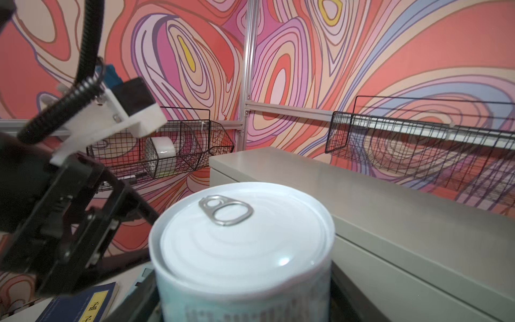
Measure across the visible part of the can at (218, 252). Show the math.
Physical size ≈ 6.2 cm
Opposite edges: (150, 252), (330, 252)
Size in pixels = 330 − 150 = 180 px
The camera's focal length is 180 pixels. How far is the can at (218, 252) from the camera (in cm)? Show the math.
Depth = focal length × physical size ÷ size in pixels = 180 × 6.2 ÷ 180 = 6.2 cm
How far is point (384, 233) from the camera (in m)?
0.18
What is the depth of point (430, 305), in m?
0.16
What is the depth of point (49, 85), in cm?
39.8
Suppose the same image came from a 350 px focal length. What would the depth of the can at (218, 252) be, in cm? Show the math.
Depth = focal length × physical size ÷ size in pixels = 350 × 6.2 ÷ 180 = 12.1 cm
